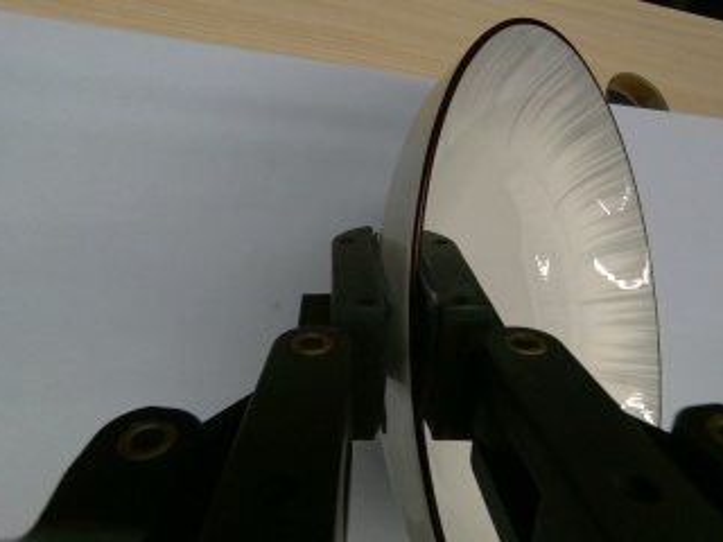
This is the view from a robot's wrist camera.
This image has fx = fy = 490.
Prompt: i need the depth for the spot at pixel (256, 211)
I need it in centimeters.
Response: 18.8 cm

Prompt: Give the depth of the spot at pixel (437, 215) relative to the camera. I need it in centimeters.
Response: 16.1 cm

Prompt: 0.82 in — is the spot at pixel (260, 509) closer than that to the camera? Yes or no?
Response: no

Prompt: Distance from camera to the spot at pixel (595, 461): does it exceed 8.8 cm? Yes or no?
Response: no

